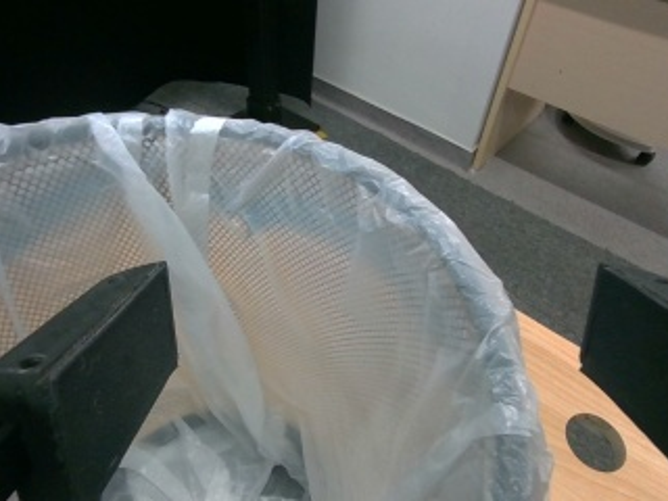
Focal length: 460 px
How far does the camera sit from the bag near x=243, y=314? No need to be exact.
About 0.28 m
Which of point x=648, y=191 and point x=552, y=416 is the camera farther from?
Point x=648, y=191
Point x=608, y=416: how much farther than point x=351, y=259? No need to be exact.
About 0.20 m
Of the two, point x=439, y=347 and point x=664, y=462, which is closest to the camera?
Point x=439, y=347
